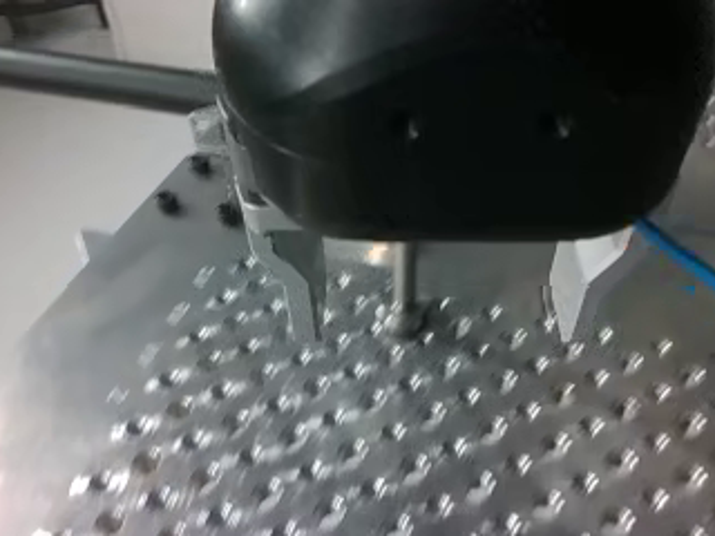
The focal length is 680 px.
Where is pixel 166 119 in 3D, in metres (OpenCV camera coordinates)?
(-0.473, -0.369, 1.725)

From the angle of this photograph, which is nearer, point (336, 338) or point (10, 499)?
point (10, 499)

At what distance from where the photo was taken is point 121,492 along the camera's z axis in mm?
207

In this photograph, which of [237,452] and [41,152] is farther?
[41,152]

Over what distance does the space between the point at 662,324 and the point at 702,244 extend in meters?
0.052

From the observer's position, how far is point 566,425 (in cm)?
21.6

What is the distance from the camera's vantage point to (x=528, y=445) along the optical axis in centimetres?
21.1

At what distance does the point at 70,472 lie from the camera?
8.40 inches

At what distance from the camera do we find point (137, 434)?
0.222 m

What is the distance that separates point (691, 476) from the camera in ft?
0.657

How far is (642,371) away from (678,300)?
0.040m

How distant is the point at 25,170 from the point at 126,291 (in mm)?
1504

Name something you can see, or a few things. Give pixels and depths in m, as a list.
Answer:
- post (403, 278): 0.236 m

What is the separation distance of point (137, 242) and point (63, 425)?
0.091 meters

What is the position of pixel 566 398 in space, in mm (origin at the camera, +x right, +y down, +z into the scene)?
(70, 44, 223)

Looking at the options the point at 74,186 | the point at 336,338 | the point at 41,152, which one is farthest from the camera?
the point at 41,152

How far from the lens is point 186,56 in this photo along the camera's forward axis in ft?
5.946

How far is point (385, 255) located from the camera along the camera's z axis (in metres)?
0.277
